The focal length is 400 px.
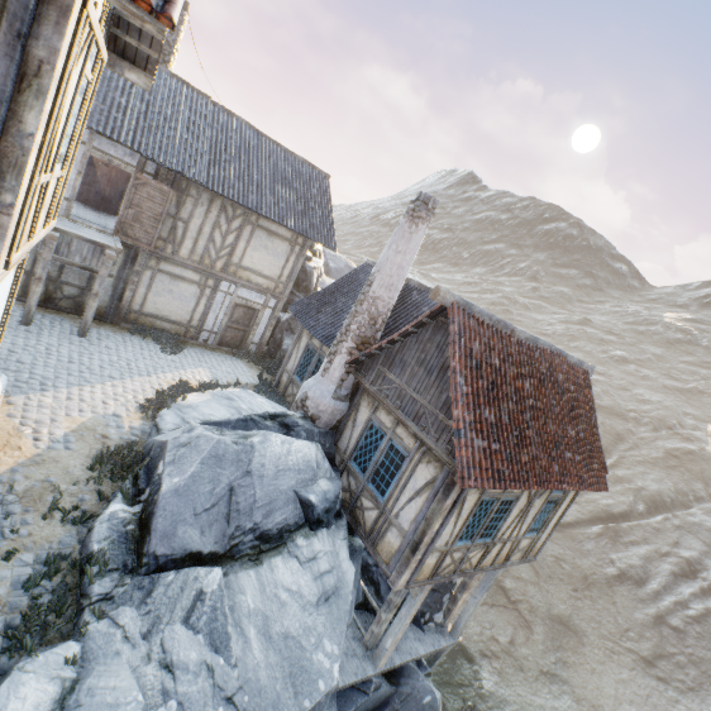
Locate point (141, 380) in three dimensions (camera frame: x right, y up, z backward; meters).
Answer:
(-6.28, -0.71, -12.03)

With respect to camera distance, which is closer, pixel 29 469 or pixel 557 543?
pixel 29 469

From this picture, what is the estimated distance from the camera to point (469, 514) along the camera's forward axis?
29.2 feet

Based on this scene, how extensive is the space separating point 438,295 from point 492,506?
16.7ft

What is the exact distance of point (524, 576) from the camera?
2535cm

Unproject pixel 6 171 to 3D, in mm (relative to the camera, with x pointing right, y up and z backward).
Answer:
(-3480, 1846, -4101)

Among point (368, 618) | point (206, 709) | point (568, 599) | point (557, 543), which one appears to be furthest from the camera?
point (557, 543)

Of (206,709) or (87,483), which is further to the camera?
(87,483)

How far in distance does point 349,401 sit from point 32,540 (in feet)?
23.0

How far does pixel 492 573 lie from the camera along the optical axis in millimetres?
11869

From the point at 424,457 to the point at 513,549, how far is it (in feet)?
16.1

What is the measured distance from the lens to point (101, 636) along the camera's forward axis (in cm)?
530

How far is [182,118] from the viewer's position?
1435 centimetres

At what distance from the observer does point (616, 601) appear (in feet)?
81.4

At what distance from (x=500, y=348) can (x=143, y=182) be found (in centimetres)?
1228

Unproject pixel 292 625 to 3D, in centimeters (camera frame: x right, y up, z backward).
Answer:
(-101, -439, -668)

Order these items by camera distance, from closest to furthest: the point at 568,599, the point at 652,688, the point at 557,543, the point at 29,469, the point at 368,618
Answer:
1. the point at 29,469
2. the point at 368,618
3. the point at 652,688
4. the point at 568,599
5. the point at 557,543

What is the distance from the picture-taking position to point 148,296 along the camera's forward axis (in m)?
15.0

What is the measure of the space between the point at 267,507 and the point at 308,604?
6.20 ft

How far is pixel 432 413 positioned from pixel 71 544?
6.73 m

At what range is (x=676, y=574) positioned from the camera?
26.3 m

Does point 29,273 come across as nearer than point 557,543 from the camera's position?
Yes

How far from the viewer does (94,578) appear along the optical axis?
5932 millimetres
